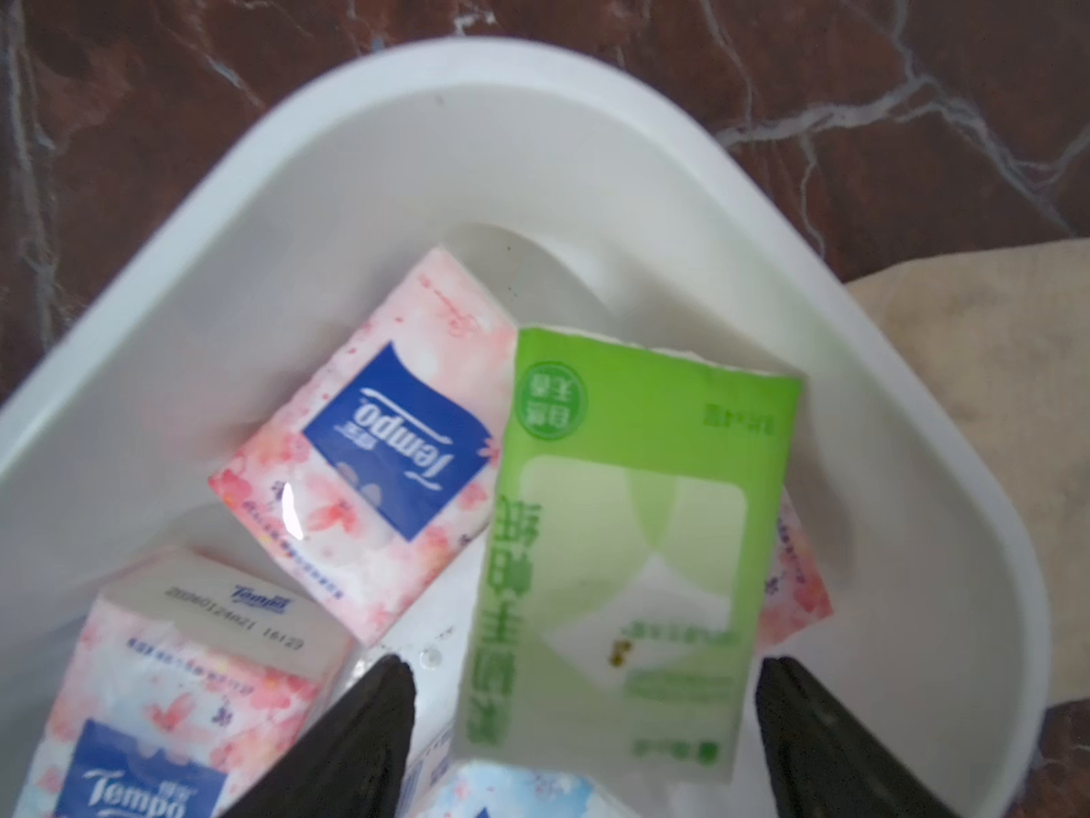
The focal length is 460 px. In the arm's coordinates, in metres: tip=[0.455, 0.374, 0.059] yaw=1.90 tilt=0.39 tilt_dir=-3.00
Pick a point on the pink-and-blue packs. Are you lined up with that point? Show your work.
Pink-and-blue packs: pixel (378, 455)
Where the gripper would land: (587, 673)
Gap right in the picture ≈ -0.046 m
Gap up in the picture ≈ 0.041 m
Picture right, in the arm's axes = (cos(yaw), sin(yaw)) = (cos(1.90), sin(1.90)) = (-0.323, 0.946)
Picture up, in the arm's axes = (-sin(yaw), cos(yaw)) = (-0.946, -0.323)
Move = gap right × picture right + gap up × picture up = -0.046 × (-0.323, 0.946) + 0.041 × (-0.946, -0.323) = (-0.024, -0.057) m
New position = tip + move = (0.455, 0.374) + (-0.024, -0.057) = (0.431, 0.317) m
Distance to move = √((-0.024)² + (-0.057)²) = 0.062 m
Lined up (within 0.02 m)? 0.062 ≥ 0.02, so no
